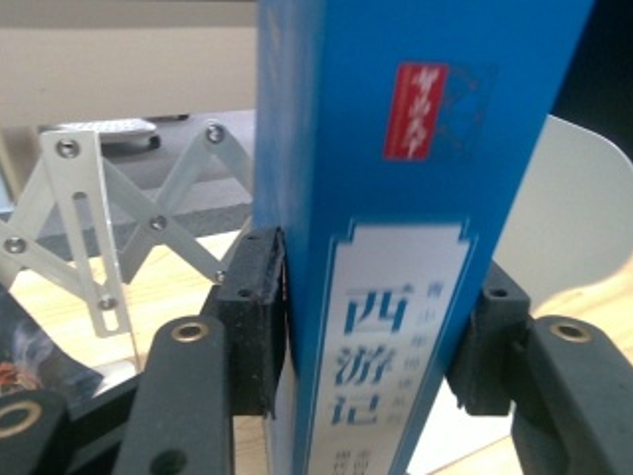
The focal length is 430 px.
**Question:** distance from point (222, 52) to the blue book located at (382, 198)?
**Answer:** They're about 139.3 centimeters apart.

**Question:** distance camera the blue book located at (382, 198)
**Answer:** About 6.0 centimeters from the camera.

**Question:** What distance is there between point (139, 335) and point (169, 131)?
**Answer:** Just about 185.8 centimeters.

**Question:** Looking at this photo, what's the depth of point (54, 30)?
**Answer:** 109.0 centimeters, roughly.

